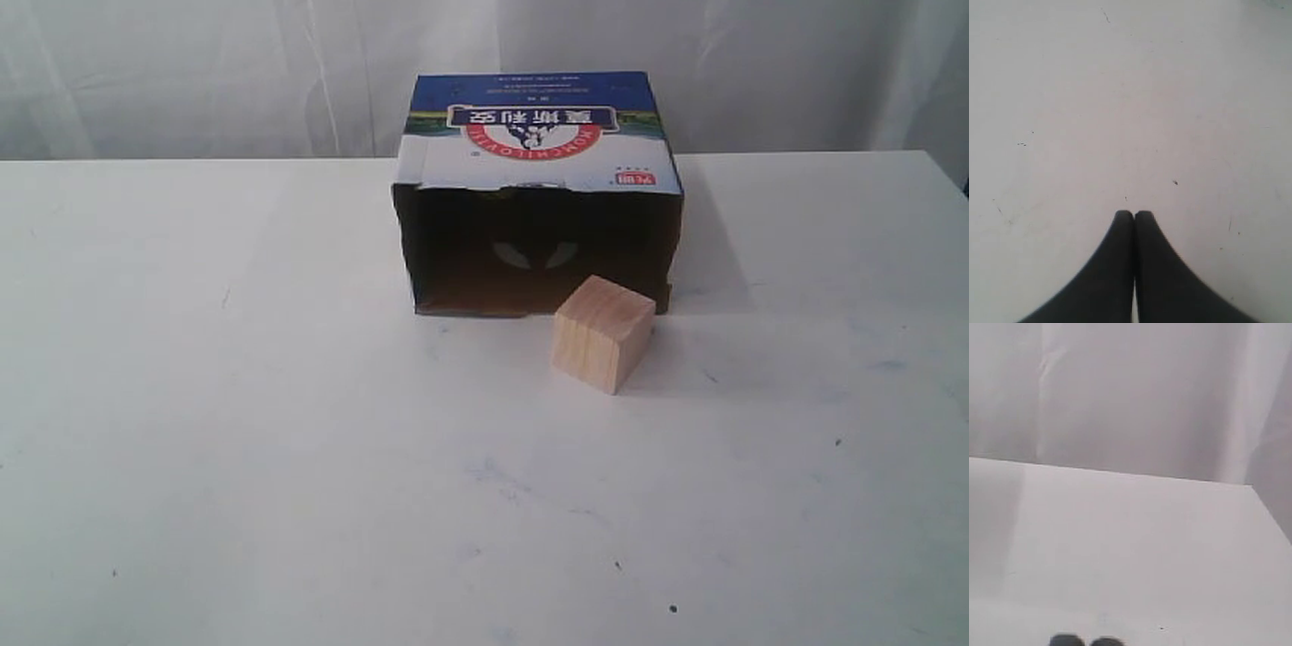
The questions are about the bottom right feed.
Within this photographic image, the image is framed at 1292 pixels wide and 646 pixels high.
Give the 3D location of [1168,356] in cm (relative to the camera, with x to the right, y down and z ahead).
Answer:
(4.7, -15.9, 79.9)

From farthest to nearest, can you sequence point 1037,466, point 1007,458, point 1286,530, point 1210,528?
1. point 1286,530
2. point 1007,458
3. point 1037,466
4. point 1210,528

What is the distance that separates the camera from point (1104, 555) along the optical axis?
1.841 ft

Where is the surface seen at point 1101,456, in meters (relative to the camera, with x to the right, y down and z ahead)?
(-0.039, -0.037, 0.835)

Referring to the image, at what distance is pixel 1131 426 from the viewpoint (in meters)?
0.826

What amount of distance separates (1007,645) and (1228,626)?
170 mm

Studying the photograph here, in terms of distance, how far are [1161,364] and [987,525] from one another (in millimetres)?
334

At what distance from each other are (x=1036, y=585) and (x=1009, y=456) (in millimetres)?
344

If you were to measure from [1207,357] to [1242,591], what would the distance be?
372mm

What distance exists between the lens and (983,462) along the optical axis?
728 millimetres

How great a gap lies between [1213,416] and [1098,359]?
176 mm

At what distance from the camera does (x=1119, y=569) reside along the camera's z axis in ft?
1.781

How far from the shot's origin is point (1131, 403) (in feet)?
2.672

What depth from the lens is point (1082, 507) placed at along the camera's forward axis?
649 mm

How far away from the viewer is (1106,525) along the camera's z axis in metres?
0.619

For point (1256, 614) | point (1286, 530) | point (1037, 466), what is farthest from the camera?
point (1286, 530)

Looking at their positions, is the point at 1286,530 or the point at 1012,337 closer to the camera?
the point at 1012,337

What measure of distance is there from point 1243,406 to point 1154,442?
12.4cm

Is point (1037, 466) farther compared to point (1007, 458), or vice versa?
point (1007, 458)

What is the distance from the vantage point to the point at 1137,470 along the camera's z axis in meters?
0.853

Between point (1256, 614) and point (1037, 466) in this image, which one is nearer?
point (1256, 614)

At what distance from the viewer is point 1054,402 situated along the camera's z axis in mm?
795

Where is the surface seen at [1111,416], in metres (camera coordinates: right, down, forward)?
(-0.025, -0.087, 0.815)
